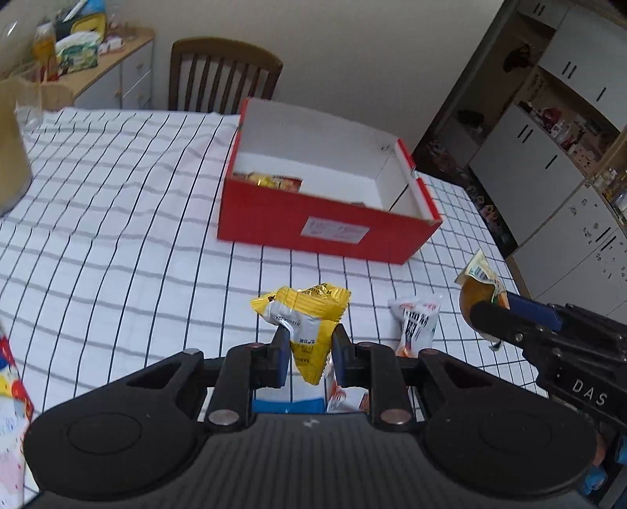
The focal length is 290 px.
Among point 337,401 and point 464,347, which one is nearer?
point 337,401

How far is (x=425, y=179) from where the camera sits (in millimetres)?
639

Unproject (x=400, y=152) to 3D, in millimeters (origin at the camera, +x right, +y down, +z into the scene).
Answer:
(156, -187, 466)

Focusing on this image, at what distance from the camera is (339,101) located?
1126 mm

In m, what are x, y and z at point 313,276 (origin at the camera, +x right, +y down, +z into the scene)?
(0.005, 0.020, 0.378)

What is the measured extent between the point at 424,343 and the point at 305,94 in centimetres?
110.4

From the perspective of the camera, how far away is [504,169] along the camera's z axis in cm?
196.5

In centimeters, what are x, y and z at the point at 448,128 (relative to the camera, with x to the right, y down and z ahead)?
(146.1, -140.2, 262.8)

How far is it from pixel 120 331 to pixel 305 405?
0.206 meters

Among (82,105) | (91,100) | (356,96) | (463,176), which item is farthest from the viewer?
(463,176)

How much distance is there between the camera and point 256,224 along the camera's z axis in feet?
1.114

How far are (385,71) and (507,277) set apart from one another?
0.954 m

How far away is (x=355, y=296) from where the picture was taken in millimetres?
381

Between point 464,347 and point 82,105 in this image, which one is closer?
point 464,347

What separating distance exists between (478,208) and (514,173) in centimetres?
47.1

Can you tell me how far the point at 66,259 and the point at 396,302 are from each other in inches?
17.13

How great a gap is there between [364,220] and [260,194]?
0.413 feet

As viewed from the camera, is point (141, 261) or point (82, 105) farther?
point (82, 105)

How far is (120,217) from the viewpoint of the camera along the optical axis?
0.329 m

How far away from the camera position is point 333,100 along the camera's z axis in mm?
1119

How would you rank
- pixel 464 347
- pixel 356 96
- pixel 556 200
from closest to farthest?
pixel 464 347
pixel 356 96
pixel 556 200

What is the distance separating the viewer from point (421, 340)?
1.112 feet

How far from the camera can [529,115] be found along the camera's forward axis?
5.434ft
